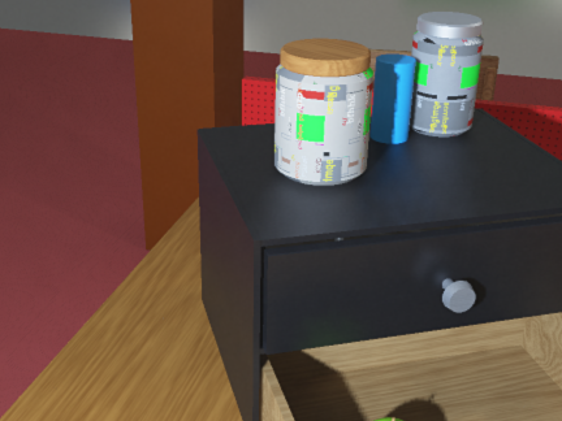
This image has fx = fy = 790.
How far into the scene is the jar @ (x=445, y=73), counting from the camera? approximately 32.0 in
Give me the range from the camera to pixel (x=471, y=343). approximately 33.3 in
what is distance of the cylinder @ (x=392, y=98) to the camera approximately 31.8 in
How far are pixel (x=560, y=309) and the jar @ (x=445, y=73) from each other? approximately 10.3 in
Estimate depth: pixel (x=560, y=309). approximately 28.9 in
